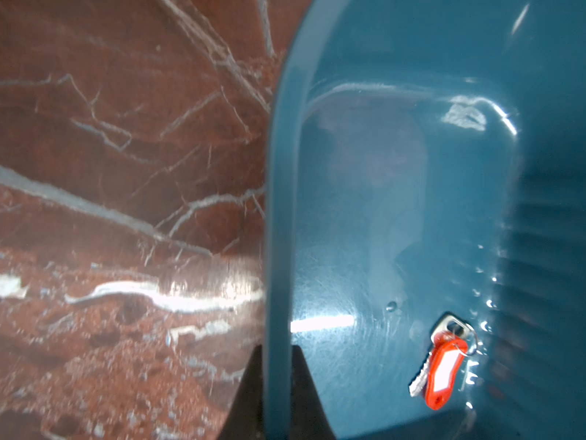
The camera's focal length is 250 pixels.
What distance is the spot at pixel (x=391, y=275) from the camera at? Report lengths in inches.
5.7
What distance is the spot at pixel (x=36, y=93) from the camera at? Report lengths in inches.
3.8
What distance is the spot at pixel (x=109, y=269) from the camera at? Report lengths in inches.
4.8
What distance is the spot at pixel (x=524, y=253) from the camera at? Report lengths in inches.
5.9
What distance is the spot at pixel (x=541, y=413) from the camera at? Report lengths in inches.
5.6
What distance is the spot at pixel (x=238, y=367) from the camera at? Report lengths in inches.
5.9
